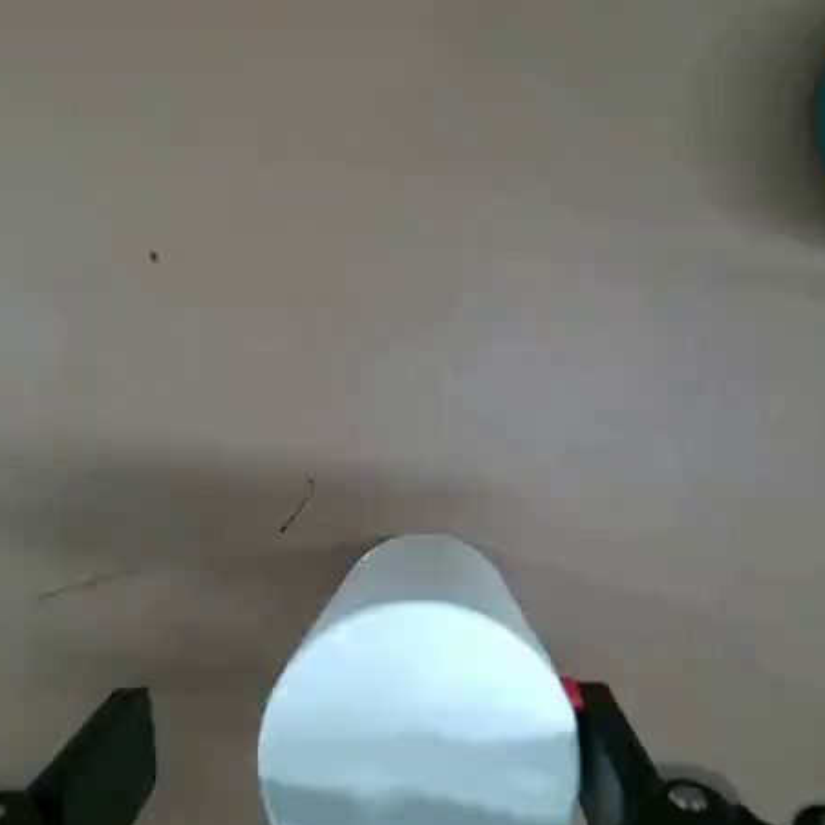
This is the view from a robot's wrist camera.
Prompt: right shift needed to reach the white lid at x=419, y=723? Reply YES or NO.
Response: YES

